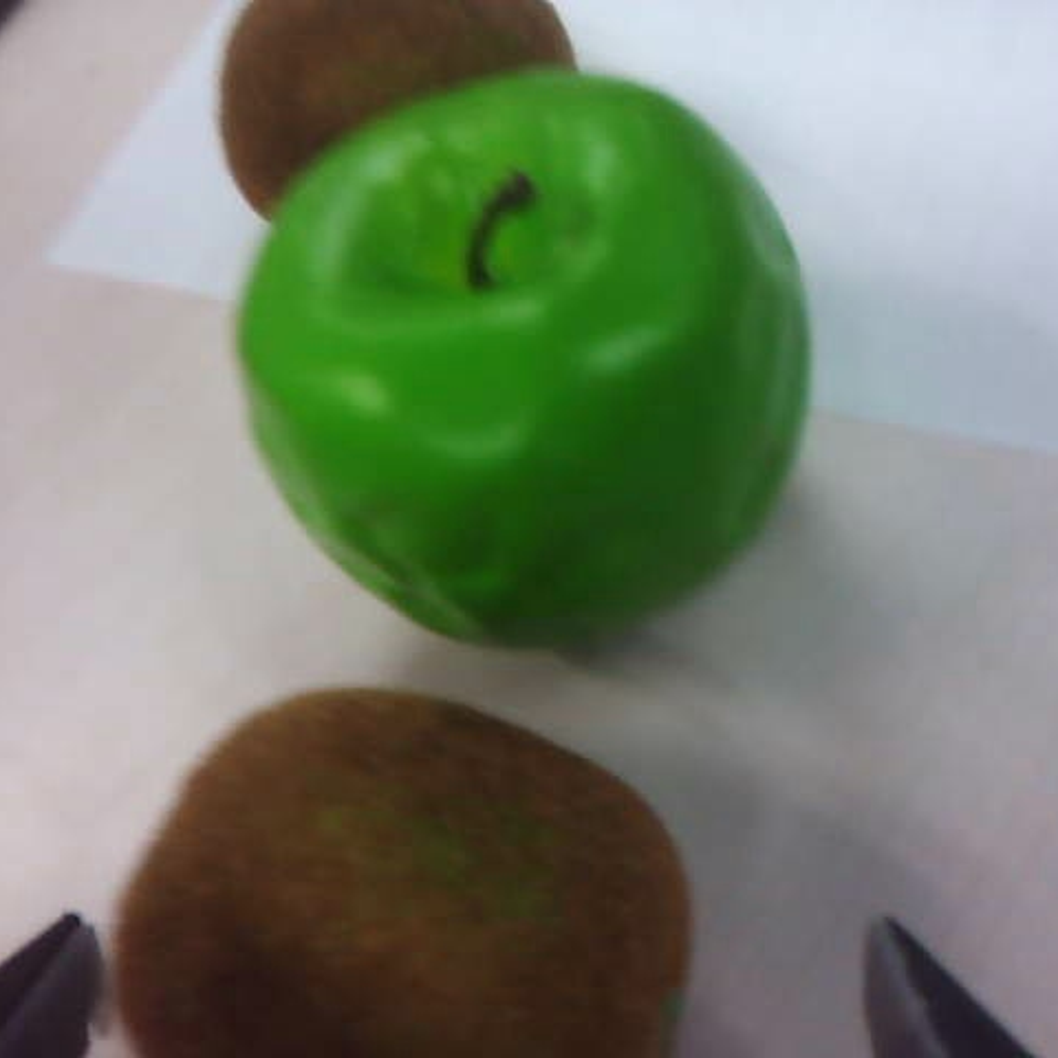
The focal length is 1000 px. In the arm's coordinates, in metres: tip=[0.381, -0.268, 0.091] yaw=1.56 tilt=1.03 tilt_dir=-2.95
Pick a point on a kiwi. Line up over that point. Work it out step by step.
Kiwi: at (389, 871)
Where the gripper would land: (513, 945)
Gap right in the picture ≈ -0.013 m
Gap up in the picture ≈ 0.007 m
Picture right, in the arm's axes = (cos(yaw), sin(yaw)) = (cos(1.56), sin(1.56)) = (0.011, 1.000)
Picture up, in the arm's axes = (-sin(yaw), cos(yaw)) = (-1.000, 0.011)
Move = gap right · picture right + gap up · picture up = -0.013 · (0.011, 1.000) + 0.007 · (-1.000, 0.011) = (-0.007, -0.013) m
Target = tip + move = (0.381, -0.268) + (-0.007, -0.013) = (0.374, -0.281) m
Length of the move = √((-0.007)² + (-0.013)²) = 0.015 m
Lined up to begin with (within 0.02 m)? 0.015 < 0.02, so yes
